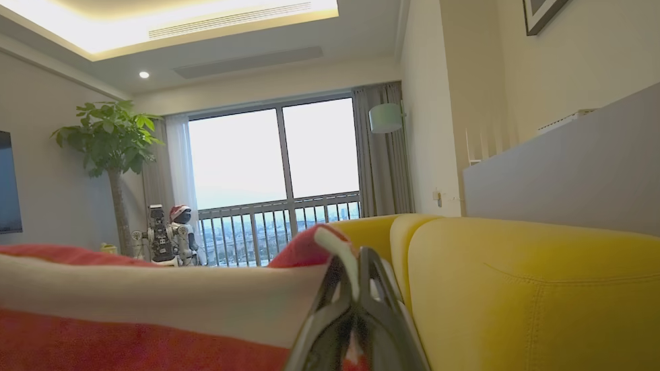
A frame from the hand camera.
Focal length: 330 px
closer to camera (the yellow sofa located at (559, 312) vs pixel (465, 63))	yellow sofa located at (559, 312)
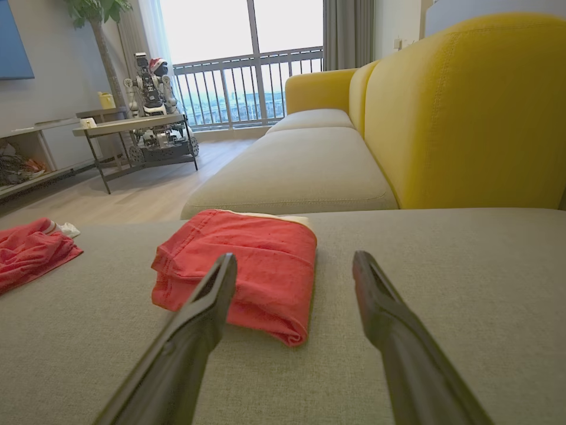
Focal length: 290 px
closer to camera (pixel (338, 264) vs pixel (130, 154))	pixel (338, 264)
